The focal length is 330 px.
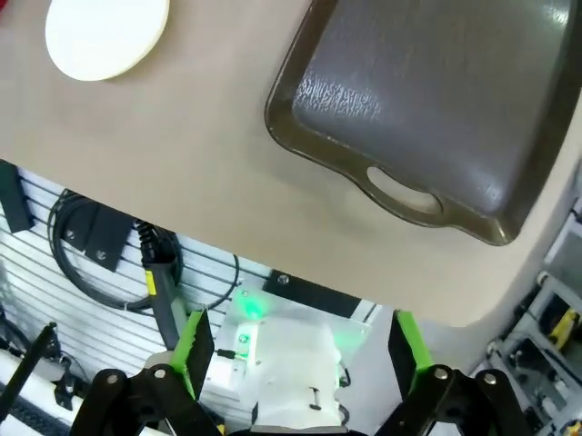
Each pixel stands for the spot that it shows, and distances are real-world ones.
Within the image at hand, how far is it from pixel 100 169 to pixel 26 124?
10.9 centimetres

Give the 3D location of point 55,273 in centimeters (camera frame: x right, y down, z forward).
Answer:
(-43.3, 8.8, 48.0)

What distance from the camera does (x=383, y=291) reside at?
347 millimetres

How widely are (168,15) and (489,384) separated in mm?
321

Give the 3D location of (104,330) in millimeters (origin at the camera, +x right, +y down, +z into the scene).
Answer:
(-363, 199, 532)

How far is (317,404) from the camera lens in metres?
0.375

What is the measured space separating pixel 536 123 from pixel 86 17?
0.433 metres

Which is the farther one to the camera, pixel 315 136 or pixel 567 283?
pixel 567 283

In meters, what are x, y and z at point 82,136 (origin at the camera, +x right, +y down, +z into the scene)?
(-0.205, -0.085, 0.264)

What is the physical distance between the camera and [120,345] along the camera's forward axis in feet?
1.792

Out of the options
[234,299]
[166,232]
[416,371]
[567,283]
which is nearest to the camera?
[416,371]

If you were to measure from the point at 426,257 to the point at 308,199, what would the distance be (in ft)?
0.470

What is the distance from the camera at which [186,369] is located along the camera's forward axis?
10.2 centimetres

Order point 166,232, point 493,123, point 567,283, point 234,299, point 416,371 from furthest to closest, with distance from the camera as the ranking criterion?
point 567,283, point 234,299, point 166,232, point 493,123, point 416,371

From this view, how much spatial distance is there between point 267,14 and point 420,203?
0.220 m

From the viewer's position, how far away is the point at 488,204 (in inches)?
12.15

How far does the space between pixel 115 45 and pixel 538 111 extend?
401mm

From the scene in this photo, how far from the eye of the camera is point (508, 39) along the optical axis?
241 millimetres

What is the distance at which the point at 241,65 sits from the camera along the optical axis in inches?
9.92

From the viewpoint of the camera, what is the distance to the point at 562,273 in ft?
4.598

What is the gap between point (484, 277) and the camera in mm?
349

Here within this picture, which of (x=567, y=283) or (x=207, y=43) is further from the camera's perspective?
(x=567, y=283)
